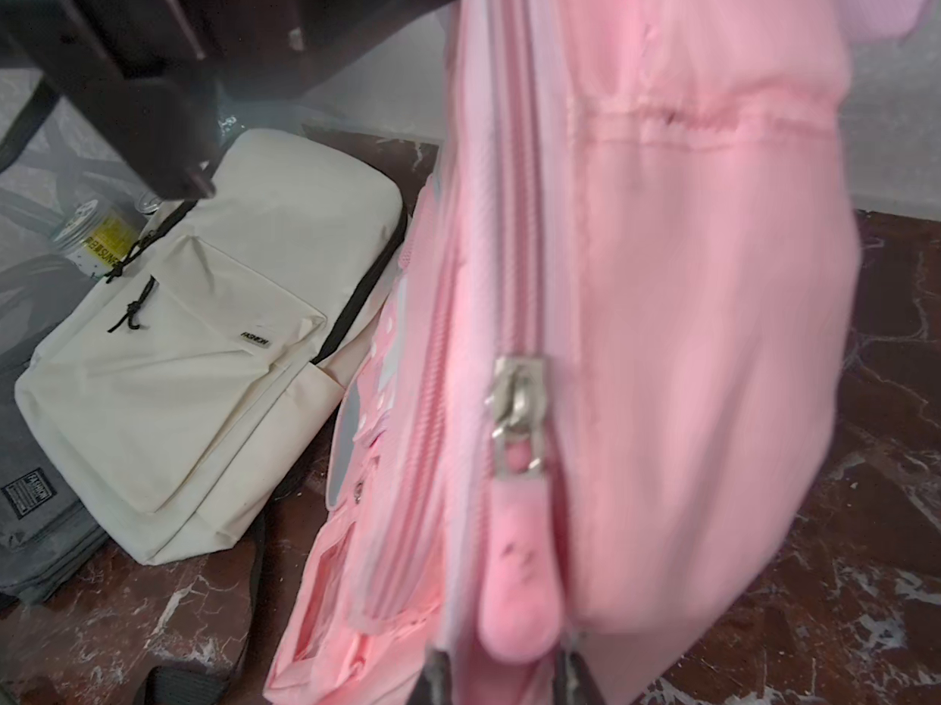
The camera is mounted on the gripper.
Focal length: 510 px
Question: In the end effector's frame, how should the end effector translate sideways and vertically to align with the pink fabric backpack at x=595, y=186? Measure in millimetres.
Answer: Right: 15 millimetres, then up: 77 millimetres

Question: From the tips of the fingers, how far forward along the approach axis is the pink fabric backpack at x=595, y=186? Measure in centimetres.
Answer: Approx. 2.5 centimetres

